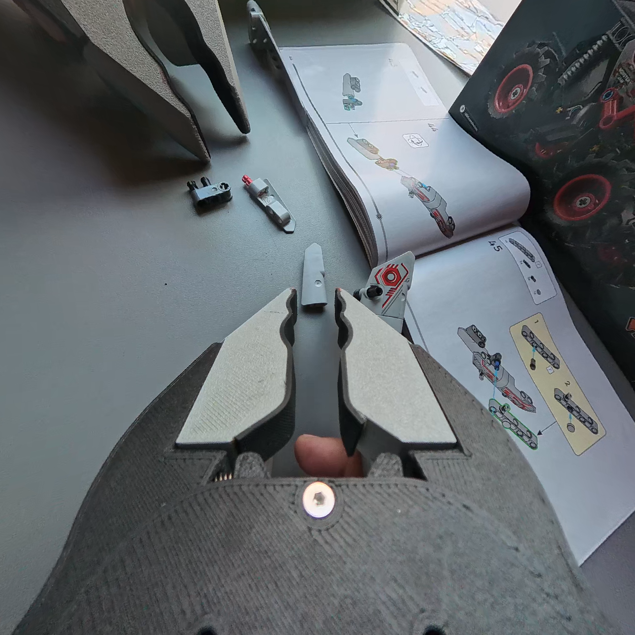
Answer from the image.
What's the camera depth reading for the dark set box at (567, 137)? That's 0.164 meters.
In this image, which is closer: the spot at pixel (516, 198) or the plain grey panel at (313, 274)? The plain grey panel at (313, 274) is in front.
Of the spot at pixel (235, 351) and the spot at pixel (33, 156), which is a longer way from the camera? That would be the spot at pixel (33, 156).
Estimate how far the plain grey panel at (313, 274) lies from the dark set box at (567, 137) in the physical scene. approx 0.178 meters
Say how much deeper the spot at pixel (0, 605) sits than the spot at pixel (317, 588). Just about 0.062 meters.
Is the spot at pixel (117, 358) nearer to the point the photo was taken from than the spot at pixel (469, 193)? yes
